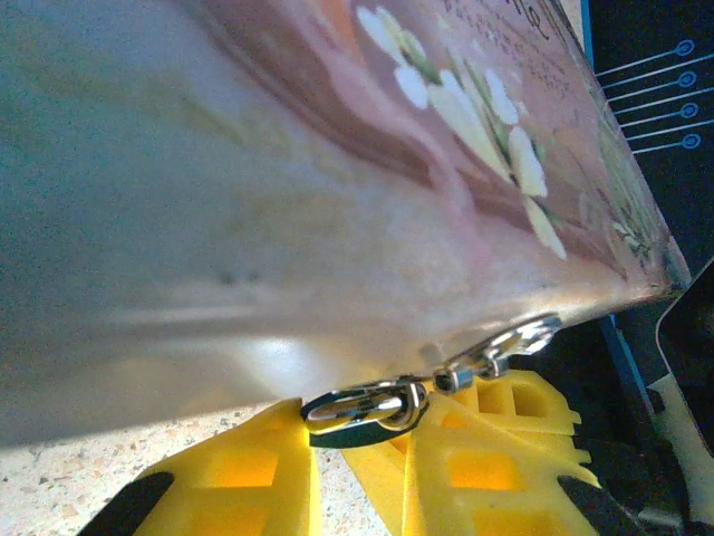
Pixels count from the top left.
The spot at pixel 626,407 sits 0.135 m from the camera.
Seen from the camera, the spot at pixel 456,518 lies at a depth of 0.053 m.
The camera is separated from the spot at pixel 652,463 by 0.122 m.
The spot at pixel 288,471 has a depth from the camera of 0.064 m.
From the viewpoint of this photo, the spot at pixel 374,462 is 0.121 m away.
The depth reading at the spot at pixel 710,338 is 0.116 m.
